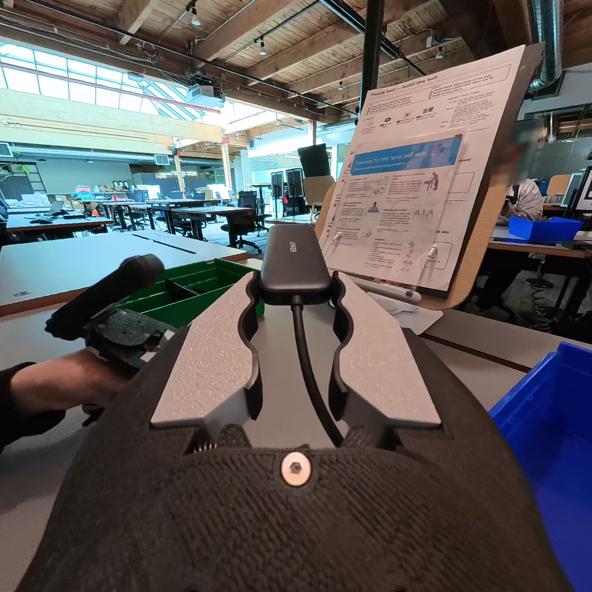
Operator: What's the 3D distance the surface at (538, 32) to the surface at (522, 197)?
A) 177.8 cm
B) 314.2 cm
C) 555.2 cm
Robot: B
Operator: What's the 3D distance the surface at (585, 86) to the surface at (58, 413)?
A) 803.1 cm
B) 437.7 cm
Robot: A
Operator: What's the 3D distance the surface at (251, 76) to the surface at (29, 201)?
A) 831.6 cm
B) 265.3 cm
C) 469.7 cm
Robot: C
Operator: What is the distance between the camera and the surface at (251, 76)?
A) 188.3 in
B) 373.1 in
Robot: A
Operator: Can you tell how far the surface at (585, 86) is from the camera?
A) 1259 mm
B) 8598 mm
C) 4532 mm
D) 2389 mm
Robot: C
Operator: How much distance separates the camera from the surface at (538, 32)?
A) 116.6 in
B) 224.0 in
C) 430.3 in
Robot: A
